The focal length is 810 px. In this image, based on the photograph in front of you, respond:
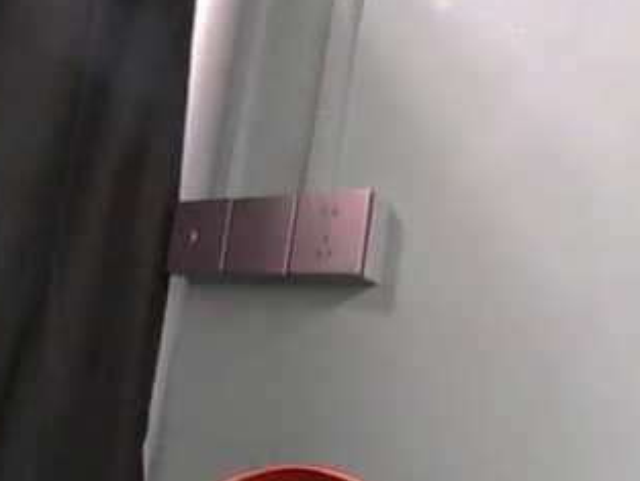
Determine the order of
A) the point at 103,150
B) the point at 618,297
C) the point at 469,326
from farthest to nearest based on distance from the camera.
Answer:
the point at 103,150, the point at 469,326, the point at 618,297

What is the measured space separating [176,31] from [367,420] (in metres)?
0.54

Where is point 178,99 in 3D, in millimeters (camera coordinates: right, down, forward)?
(-176, -174, 996)

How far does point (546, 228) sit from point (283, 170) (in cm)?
31.0

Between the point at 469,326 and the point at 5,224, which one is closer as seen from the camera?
the point at 469,326

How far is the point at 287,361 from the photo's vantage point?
84.3 cm

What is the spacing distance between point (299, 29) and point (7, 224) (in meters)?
0.40

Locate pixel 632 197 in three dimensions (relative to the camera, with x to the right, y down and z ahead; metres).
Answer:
(0.257, -0.035, 0.700)

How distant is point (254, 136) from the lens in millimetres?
954

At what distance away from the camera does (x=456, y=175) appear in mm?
794

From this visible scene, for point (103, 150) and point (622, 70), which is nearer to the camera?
point (622, 70)

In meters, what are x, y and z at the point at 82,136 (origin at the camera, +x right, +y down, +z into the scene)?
(-0.275, -0.121, 0.917)

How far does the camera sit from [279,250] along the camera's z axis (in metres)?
0.85

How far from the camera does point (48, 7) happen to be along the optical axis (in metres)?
0.90

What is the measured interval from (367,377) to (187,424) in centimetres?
23.4

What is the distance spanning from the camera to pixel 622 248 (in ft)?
2.27

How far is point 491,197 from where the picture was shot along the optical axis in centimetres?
76.8

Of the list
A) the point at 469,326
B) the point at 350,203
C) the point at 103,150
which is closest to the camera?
the point at 469,326

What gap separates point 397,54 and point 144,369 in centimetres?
44.7

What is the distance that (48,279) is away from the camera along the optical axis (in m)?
0.87

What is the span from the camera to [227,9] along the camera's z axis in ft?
3.36

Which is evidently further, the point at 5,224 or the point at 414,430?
the point at 5,224

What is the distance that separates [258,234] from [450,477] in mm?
321
